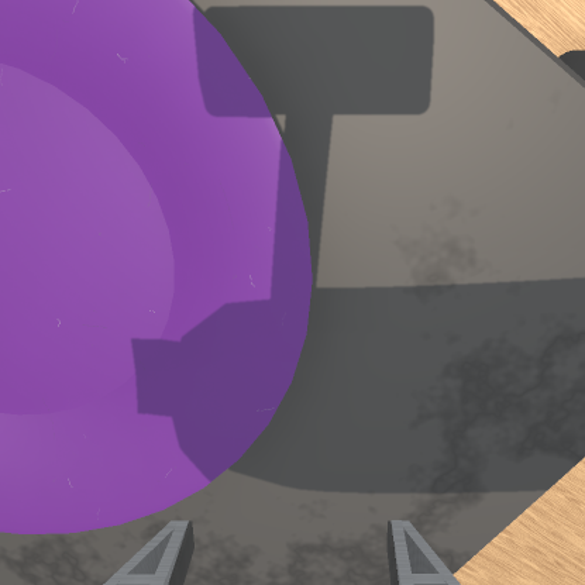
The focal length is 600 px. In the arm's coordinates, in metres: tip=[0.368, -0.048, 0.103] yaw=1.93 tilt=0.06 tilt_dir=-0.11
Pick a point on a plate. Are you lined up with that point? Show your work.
Plate: pixel (78, 243)
Where the gripper would land: (315, 339)
Error right in the image ≈ -0.083 m
Error up in the image ≈ 0.039 m
Image right, in the arm's axes = (cos(yaw), sin(yaw)) = (cos(1.93), sin(1.93)) = (-0.352, 0.936)
Image up, in the arm's axes = (-sin(yaw), cos(yaw)) = (-0.936, -0.352)
Move = error right · image right + error up · image up = -0.083 · (-0.352, 0.936) + 0.039 · (-0.936, -0.352) = (-0.007, -0.091) m
Target = tip + move = (0.368, -0.048) + (-0.007, -0.091) = (0.361, -0.139) m
Distance to move = √((-0.007)² + (-0.091)²) = 0.091 m
Lined up (within 0.02 m)? 0.091 ≥ 0.02, so no
